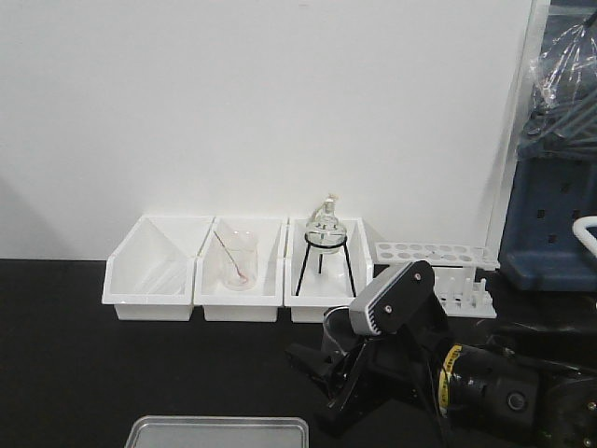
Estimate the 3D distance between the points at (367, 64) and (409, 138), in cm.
16.3
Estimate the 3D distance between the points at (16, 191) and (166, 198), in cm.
31.7
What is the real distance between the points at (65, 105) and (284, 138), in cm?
43.4
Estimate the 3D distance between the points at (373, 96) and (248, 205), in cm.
33.5
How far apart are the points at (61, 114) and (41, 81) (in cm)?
6.6
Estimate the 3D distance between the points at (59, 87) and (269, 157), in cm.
42.2
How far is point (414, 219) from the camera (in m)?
0.963
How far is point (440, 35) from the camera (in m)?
0.827
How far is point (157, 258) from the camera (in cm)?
100.5
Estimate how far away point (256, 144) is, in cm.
91.3
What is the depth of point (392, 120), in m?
0.884
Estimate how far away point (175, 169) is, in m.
0.937
